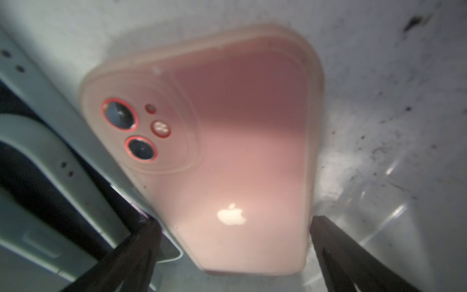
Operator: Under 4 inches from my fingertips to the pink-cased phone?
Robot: yes
